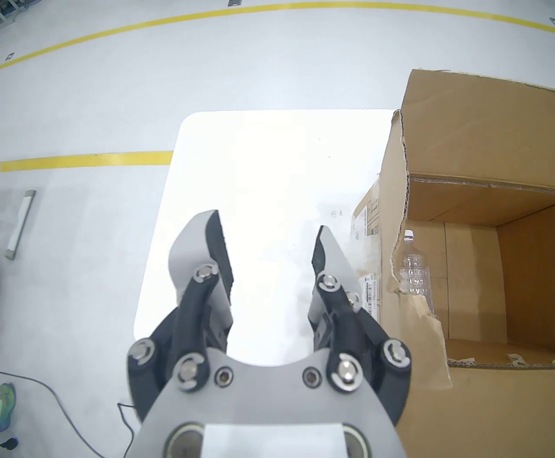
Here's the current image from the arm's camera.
### Say which is more distant from the camera: the bottle seen at column 413, row 268 or the spot at pixel column 425, row 444.
Comparing the bottle seen at column 413, row 268 with the spot at pixel column 425, row 444, the object at greater depth is the bottle seen at column 413, row 268.

### How long would a straight line from the spot at pixel column 427, row 230 to the spot at pixel column 61, row 202 be? Round it.
The spot at pixel column 427, row 230 and the spot at pixel column 61, row 202 are 189 centimetres apart.

### The spot at pixel column 355, row 127 and the spot at pixel column 427, row 230: which one is nearer to the camera?
From the camera's viewpoint, the closer of the spot at pixel column 355, row 127 and the spot at pixel column 427, row 230 is the spot at pixel column 427, row 230.

### closer one? the spot at pixel column 148, row 44 / the spot at pixel column 251, row 86
From the camera's viewpoint, the closer of the spot at pixel column 148, row 44 and the spot at pixel column 251, row 86 is the spot at pixel column 251, row 86.

### How far is the spot at pixel column 61, row 202 from where the picture was taken? Round it.
Looking through the camera, the spot at pixel column 61, row 202 is about 126 centimetres away.

### what is distance of the spot at pixel column 223, row 149 to the camera
Round it.
The range from the camera to the spot at pixel column 223, row 149 is 52 centimetres.

